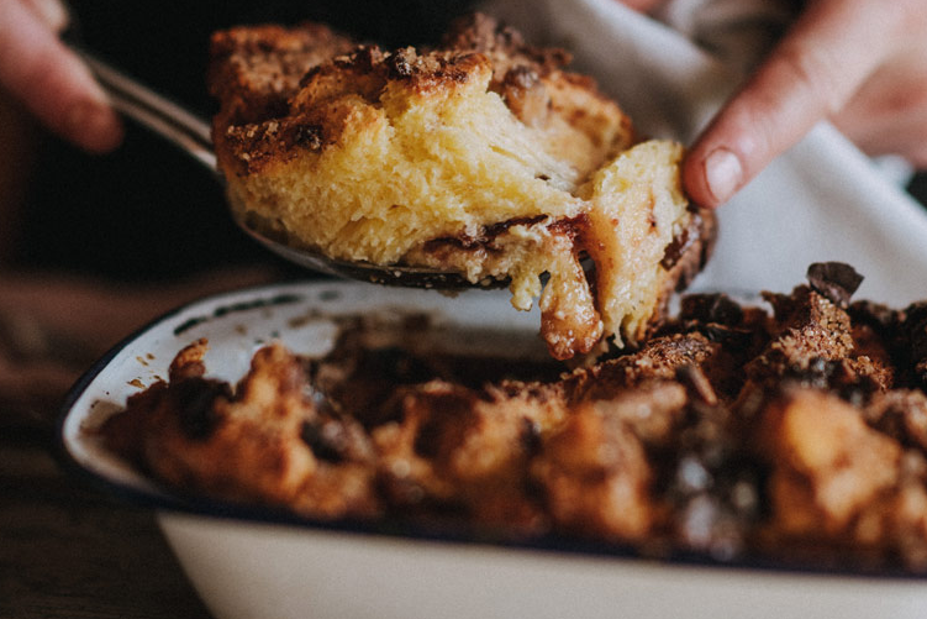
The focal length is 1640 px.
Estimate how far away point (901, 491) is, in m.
0.29
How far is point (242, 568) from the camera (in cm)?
30.6
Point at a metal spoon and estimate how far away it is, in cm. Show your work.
Position in the image: (204, 151)
Edge pixels: (69, 45), (498, 286)
Apparent size = √((498 - 69)² + (286 - 45)²) = 492 px
Actual size ≈ 12.5 cm
Depth = focal length × actual size / apparent size = 1640 × 12.5 / 492 = 41.7 cm
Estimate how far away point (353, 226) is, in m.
0.36
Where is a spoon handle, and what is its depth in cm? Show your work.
Position in the image: (154, 110)
Edge pixels: (69, 45), (217, 169)
Apparent size = √((217 - 69)² + (169 - 45)²) = 193 px
Actual size ≈ 5.0 cm
Depth = focal length × actual size / apparent size = 1640 × 5.0 / 193 = 42.5 cm
